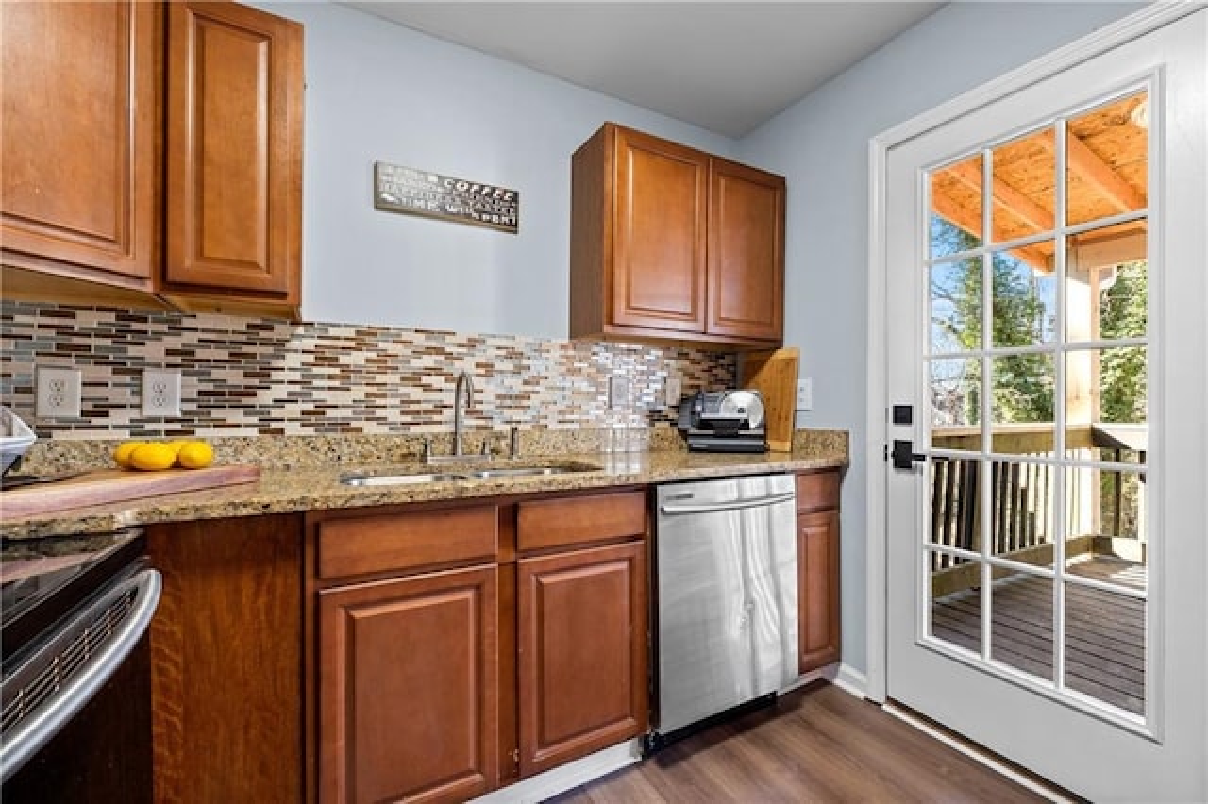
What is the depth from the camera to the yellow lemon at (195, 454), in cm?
129.5
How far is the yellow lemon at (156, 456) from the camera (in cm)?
124.5
